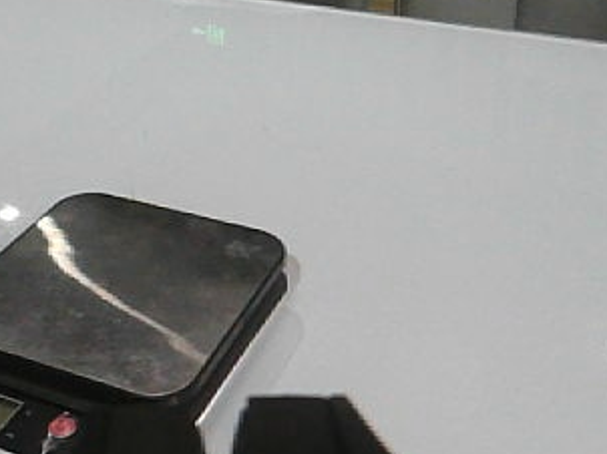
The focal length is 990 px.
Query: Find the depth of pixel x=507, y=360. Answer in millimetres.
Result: Looks like 511 millimetres.
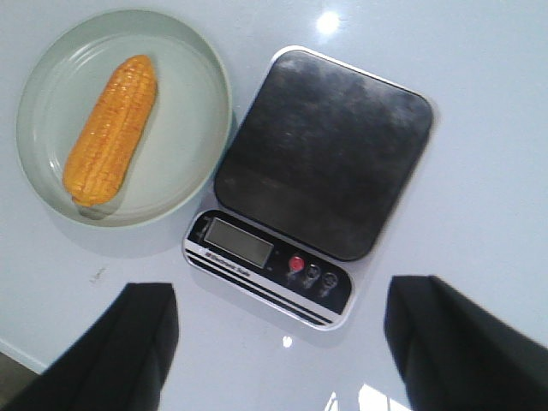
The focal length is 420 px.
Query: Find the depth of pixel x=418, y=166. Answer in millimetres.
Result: Looks like 358 millimetres.
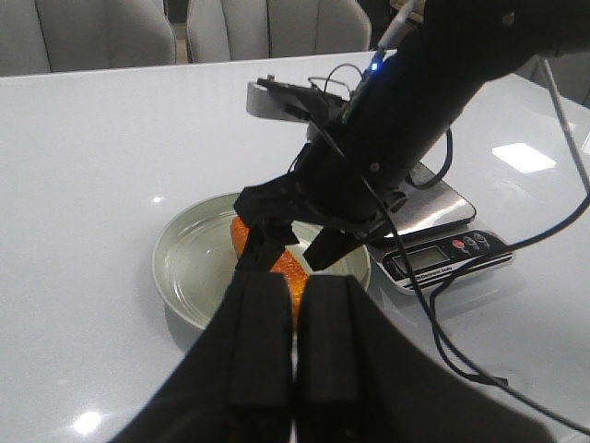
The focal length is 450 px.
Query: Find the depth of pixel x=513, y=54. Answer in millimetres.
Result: Looks like 229 millimetres.
